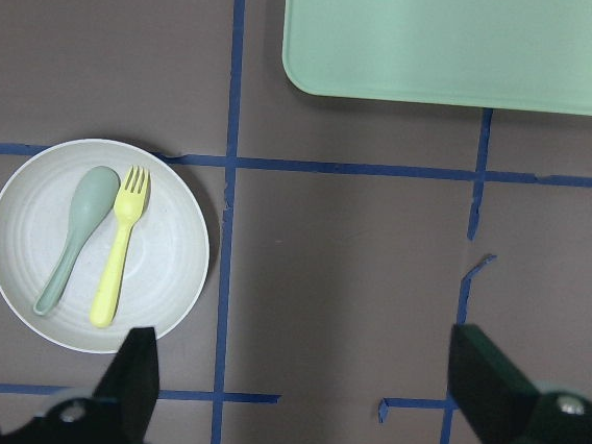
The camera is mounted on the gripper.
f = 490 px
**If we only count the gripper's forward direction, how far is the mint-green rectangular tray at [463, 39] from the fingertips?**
32.2 centimetres

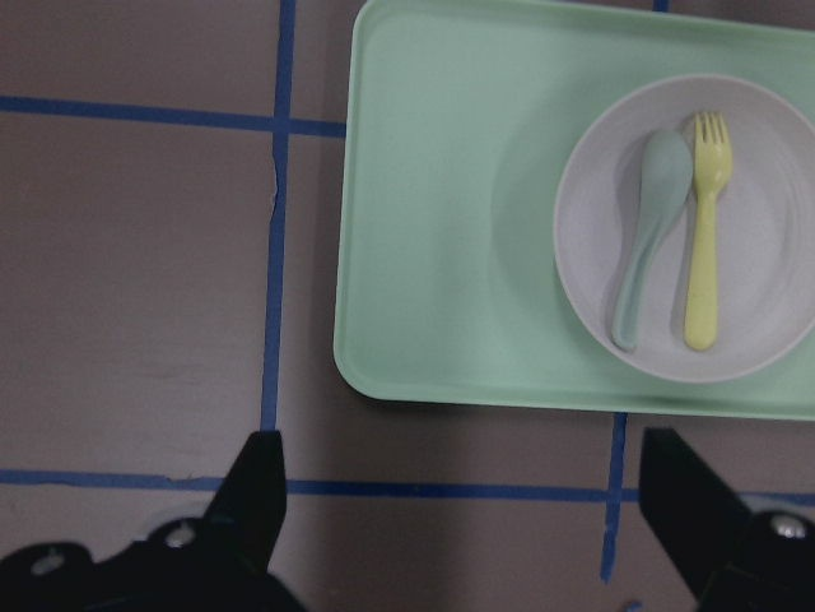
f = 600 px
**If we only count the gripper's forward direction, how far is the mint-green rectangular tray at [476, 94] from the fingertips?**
25.9 centimetres

